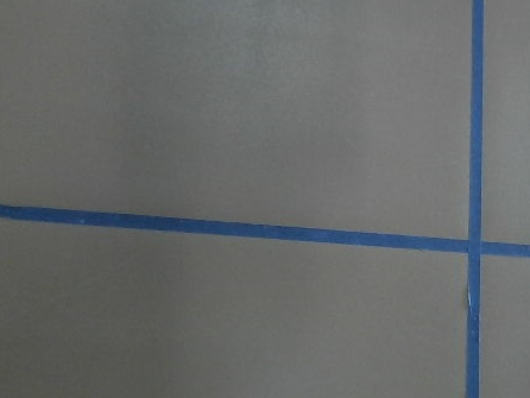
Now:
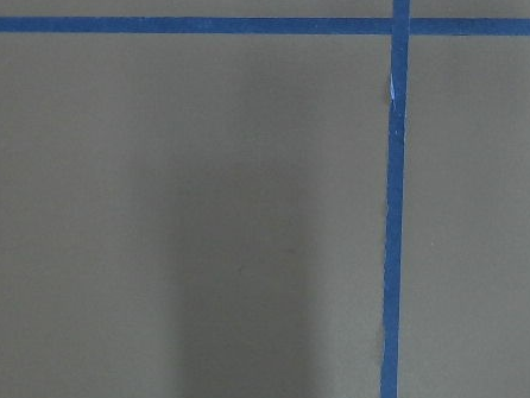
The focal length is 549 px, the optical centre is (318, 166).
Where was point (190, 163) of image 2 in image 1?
[301, 355]
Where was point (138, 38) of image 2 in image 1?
[261, 242]
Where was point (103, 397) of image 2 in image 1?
out of view
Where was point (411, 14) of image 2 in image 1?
[481, 238]
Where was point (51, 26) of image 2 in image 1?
[181, 226]
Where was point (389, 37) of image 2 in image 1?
[466, 255]
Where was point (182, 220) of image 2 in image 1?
out of view
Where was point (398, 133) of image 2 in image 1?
[473, 333]
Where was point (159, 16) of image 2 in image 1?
[281, 224]
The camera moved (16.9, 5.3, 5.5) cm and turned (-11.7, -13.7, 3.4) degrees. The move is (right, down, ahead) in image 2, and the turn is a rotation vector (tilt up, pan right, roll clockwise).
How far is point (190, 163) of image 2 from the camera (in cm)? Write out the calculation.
In image 1: (301, 355)
Lens distortion: small
With the camera's turn undone = (301, 355) rotated by (11.7, 13.7, -3.4) degrees = (440, 236)
Disparity in x = 440 − 190 = 250 px
Pixels from centre = 440 − 318 = 122 px
Depth = (focal length × move right − pixels from centre × move ahead) ÷ disparity = (549 × 16.9 − 122 × 5.5) ÷ 250 = (9278.1 − 671) ÷ 250 = 8607.1 ÷ 250 = 34.4 cm
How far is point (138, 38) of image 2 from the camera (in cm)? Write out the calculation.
In image 1: (261, 242)
Lens distortion: small
With the camera's turn undone = (261, 242) rotated by (11.7, 13.7, -3.4) degrees = (395, 128)
Disparity in x = 395 − 138 = 257 px
Pixels from centre = 395 − 318 = 77 px
Depth = (focal length × move right − pixels from centre × move ahead) ÷ disparity = (549 × 16.9 − 77 × 5.5) ÷ 257 = (9278.1 − 423.5) ÷ 257 = 8854.6 ÷ 257 = 34.5 cm
